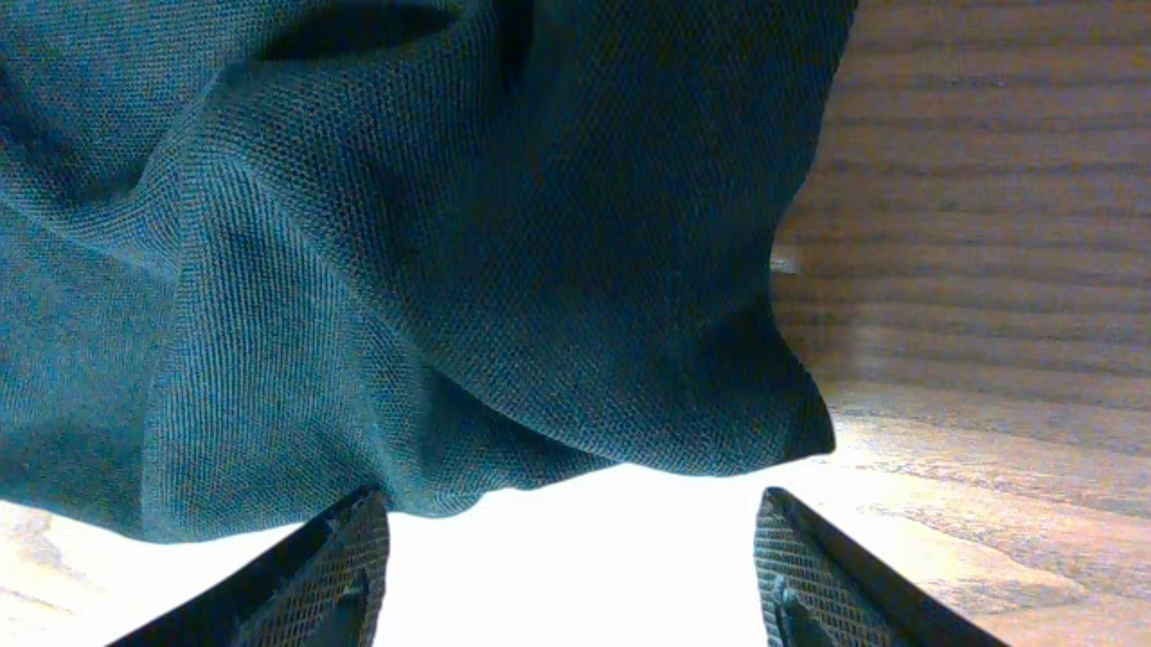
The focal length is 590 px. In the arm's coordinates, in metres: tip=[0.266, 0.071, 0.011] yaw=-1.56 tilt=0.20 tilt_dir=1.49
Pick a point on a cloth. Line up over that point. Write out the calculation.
Cloth: at (389, 221)
Spot straight below the gripper: (595, 445)
Error right in the picture ~ -0.026 m
Error up in the picture ~ 0.049 m
Picture right, in the arm's axes = (cos(yaw), sin(yaw)) = (cos(-1.56), sin(-1.56)) = (0.011, -1.000)
Picture up, in the arm's axes = (-sin(yaw), cos(yaw)) = (1.000, 0.011)
Move = error right * picture right + error up * picture up = -0.026 * (0.011, -1.000) + 0.049 * (1.000, 0.011) = (0.049, 0.027) m
Target = tip + move = (0.266, 0.071) + (0.049, 0.027) = (0.315, 0.098) m
Length of the move = sqrt(0.049**2 + 0.027**2) = 0.056 m
Lined up before moving (within 0.02 m)? 0.056 >= 0.02, so no
